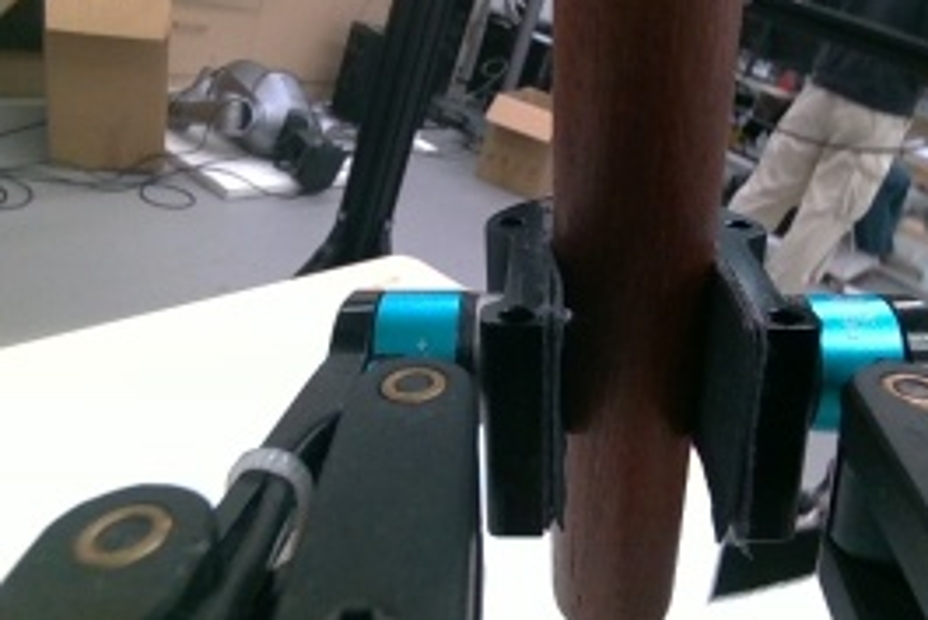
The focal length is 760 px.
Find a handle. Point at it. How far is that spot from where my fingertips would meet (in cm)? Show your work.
Where the fingertips would meet: at (611, 281), depth ~ 11.4 cm
Handle: at (646, 127), depth ~ 8.3 cm
Forward = object depth - fingertip depth = 8.3 - 11.4 = -3.1 cm
Right of the fingertips ~ 0.1 cm
Down from the fingertips ~ -1.9 cm
Total distance = sqrt(forward**2 + right**2 + down**2) = sqrt((-3.1)**2 + 0.1**2 + (-1.9)**2) = 3.6 cm
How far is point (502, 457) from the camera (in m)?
0.082
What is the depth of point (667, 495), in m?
0.106
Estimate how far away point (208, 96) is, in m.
2.444
